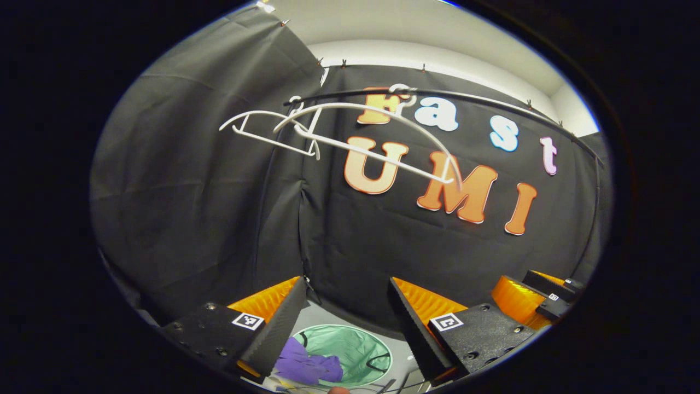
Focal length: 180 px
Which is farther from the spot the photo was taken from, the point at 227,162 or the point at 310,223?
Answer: The point at 310,223.
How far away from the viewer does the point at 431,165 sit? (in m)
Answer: 0.708 m or so.
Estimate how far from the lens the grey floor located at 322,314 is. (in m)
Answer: 0.822 m or so.
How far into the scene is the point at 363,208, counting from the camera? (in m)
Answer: 0.880 m from the camera.
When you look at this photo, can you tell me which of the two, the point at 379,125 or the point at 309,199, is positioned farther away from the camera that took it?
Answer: That's the point at 309,199.
